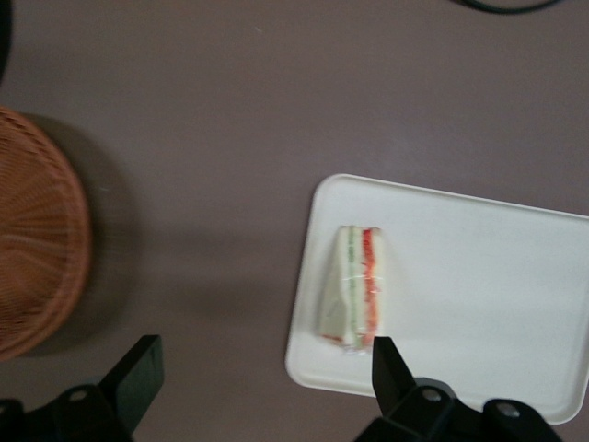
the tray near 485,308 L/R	right
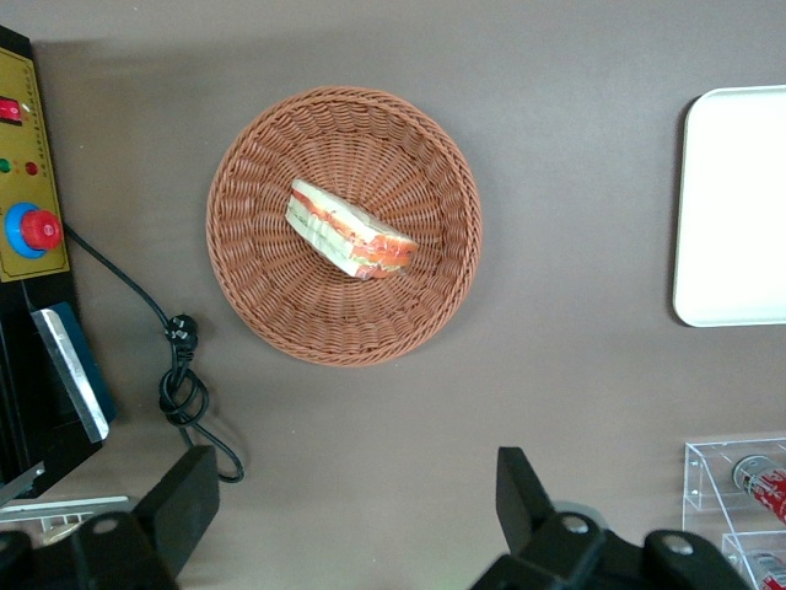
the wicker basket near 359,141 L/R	left
